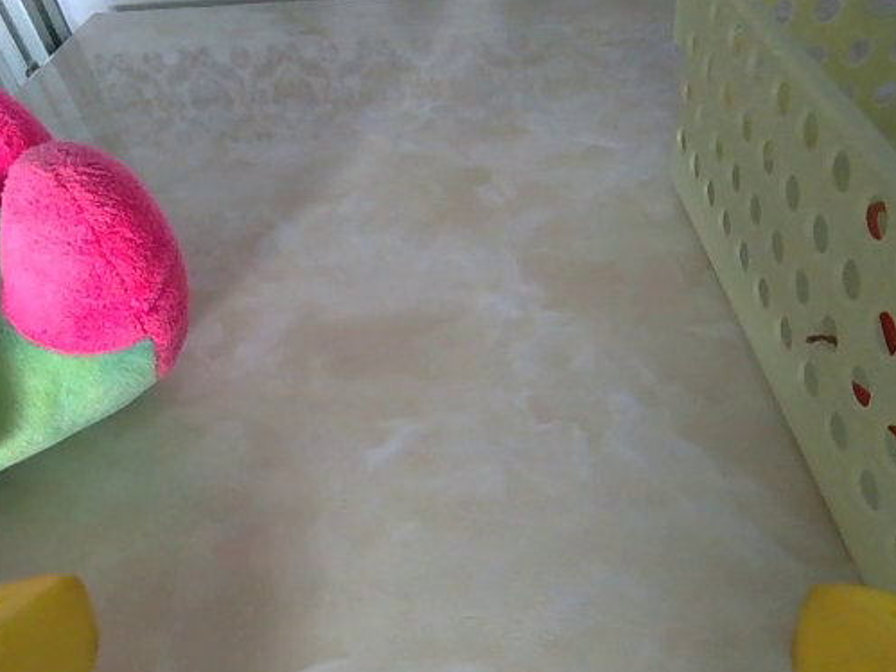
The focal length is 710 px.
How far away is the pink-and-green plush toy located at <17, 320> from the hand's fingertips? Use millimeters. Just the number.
117
